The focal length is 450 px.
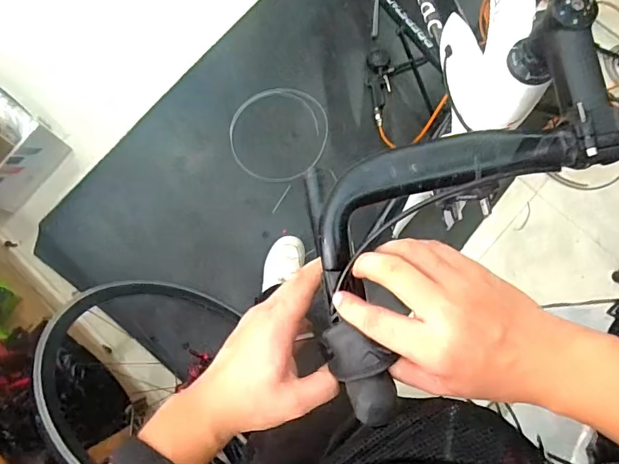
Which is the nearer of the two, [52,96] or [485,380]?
[485,380]

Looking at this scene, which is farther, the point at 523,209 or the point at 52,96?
the point at 52,96

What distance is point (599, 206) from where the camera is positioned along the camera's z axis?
55.62 inches

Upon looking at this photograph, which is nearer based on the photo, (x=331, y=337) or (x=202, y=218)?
(x=331, y=337)

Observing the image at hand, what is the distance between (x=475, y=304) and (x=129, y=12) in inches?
74.75

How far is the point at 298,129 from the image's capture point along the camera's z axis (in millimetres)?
1470

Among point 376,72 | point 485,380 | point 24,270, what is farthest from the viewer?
point 376,72

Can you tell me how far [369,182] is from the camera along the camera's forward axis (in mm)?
337

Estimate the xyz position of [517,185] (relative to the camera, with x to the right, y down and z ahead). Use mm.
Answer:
(652, -144, 1416)

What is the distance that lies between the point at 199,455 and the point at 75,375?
2.882 feet

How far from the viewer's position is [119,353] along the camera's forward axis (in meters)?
1.306

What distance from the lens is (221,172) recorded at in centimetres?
145.7

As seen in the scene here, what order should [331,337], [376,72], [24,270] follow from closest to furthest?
[331,337]
[24,270]
[376,72]

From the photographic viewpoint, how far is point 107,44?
1.717 metres

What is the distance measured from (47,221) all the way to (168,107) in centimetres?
53.8

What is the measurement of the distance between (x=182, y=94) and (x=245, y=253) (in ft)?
2.098

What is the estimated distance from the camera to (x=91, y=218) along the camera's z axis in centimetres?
145.0

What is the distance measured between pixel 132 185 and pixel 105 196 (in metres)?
0.091

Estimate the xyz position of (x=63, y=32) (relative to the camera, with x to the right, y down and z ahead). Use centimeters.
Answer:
(-90.9, -73.7, 166.9)

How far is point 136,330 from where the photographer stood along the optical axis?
4.009 feet

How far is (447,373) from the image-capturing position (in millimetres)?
268

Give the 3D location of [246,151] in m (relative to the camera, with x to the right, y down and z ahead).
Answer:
(-0.205, -0.260, 1.466)

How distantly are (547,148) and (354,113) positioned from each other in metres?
1.183
